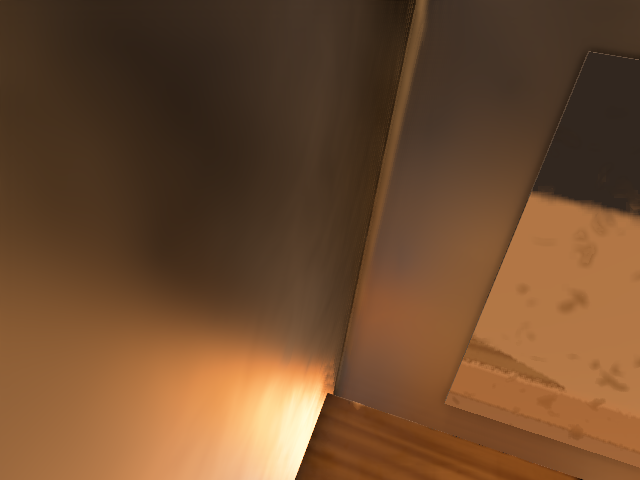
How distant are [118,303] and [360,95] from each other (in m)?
0.21

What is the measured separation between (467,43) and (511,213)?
17.3 cm

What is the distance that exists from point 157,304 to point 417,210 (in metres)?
0.42

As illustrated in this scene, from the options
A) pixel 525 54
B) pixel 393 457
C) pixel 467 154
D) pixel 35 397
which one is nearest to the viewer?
pixel 35 397

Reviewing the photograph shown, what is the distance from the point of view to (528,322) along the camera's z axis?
0.52m

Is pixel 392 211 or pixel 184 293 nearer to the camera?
pixel 184 293

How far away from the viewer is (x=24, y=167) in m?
0.06

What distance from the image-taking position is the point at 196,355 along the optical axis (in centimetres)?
13.3

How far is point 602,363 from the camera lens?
0.51 metres

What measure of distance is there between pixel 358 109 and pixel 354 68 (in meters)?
0.04

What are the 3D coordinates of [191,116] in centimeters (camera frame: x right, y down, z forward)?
(-2.7, -2.6, 9.6)

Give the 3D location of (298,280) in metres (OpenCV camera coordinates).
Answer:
(-0.011, 0.021, 0.238)

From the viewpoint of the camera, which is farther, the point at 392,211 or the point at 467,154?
the point at 392,211

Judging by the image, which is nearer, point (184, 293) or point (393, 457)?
point (184, 293)

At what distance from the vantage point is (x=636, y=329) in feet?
1.58

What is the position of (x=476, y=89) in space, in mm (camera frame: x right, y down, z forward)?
(145, -140, 420)

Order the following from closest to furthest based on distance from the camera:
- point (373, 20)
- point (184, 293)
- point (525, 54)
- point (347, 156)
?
point (184, 293) < point (373, 20) < point (347, 156) < point (525, 54)

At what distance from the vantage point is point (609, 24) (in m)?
0.37

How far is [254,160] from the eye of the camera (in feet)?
0.45

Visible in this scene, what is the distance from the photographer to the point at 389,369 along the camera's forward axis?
0.62 metres

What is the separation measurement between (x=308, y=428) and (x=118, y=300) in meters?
0.42

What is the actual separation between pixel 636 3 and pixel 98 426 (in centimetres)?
45.4

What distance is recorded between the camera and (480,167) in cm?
45.3
